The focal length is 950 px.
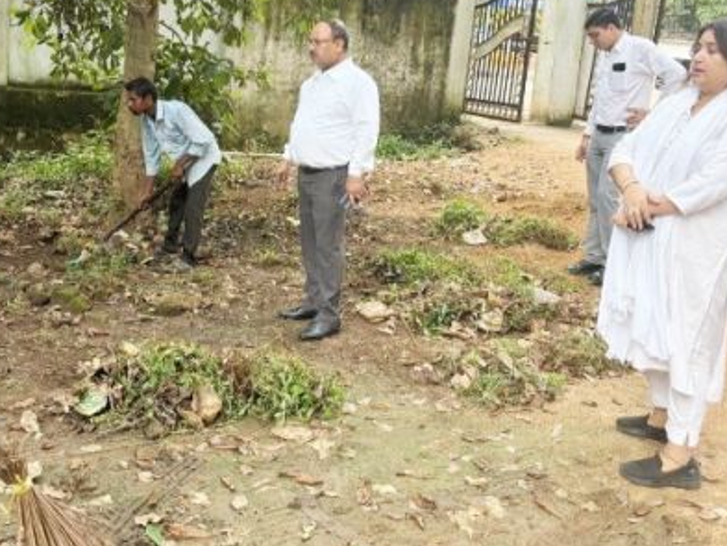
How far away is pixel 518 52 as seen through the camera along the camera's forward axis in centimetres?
1395

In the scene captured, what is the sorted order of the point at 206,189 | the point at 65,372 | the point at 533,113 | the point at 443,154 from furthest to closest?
the point at 533,113 > the point at 443,154 > the point at 206,189 > the point at 65,372

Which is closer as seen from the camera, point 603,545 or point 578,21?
point 603,545

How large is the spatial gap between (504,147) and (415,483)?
8.44 meters

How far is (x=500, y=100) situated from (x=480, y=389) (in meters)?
9.74

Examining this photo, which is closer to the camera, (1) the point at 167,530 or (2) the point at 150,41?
(1) the point at 167,530

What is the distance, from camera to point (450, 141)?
12689mm

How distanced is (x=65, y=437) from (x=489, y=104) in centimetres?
1088

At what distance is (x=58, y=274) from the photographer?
6.56 m

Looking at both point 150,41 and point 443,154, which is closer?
point 150,41

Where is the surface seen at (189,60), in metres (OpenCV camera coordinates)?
(-1.42, -1.74, 7.68)

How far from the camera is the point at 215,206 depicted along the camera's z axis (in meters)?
8.60

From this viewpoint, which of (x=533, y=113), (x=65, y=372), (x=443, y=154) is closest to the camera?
(x=65, y=372)

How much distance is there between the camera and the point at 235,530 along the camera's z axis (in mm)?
3618

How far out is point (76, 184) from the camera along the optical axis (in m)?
8.86

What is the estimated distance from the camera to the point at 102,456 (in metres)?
4.07

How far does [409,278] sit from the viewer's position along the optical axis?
6.66 meters

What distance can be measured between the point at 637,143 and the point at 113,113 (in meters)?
5.36

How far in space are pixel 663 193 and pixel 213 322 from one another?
2922 mm

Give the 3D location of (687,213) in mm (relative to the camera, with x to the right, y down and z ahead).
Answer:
(1252, -230, 3793)

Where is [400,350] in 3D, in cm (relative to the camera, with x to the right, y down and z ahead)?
(21, 45, 550)

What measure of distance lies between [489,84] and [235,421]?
10678 millimetres

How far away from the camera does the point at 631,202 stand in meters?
3.93
